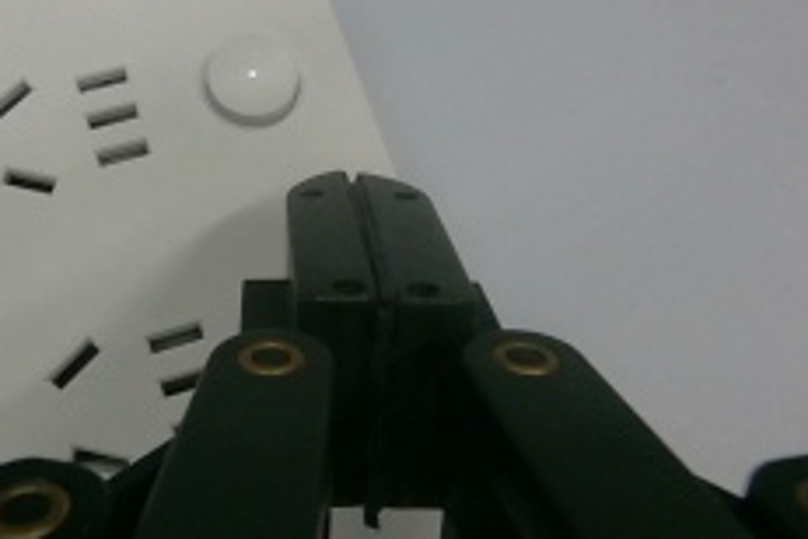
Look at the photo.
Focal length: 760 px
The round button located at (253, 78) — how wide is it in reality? 0.6 in
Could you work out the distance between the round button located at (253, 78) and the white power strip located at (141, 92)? 0.7 in
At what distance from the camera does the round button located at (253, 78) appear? 4.6 in
